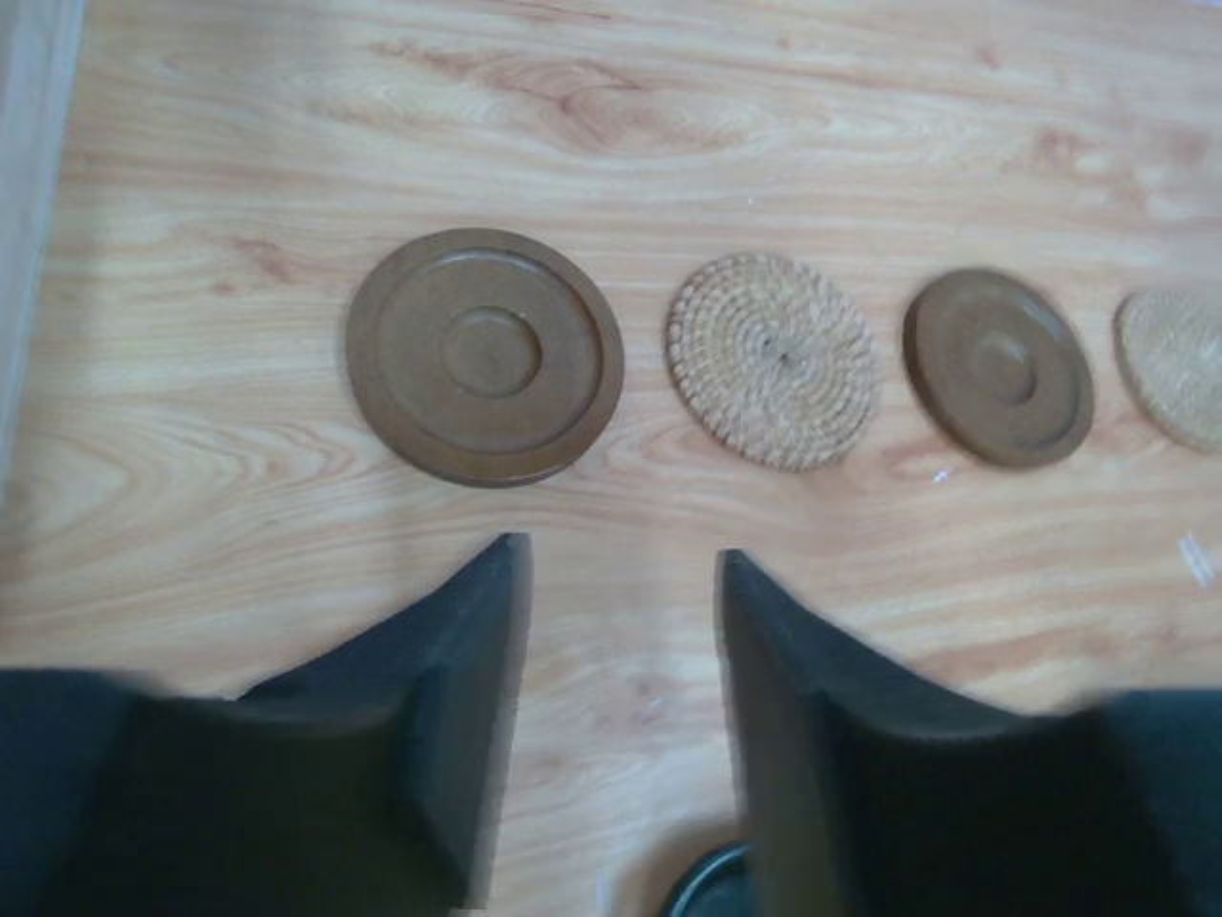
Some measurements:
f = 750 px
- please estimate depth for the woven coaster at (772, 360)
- 0.338 m
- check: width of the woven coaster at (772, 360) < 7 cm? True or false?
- false
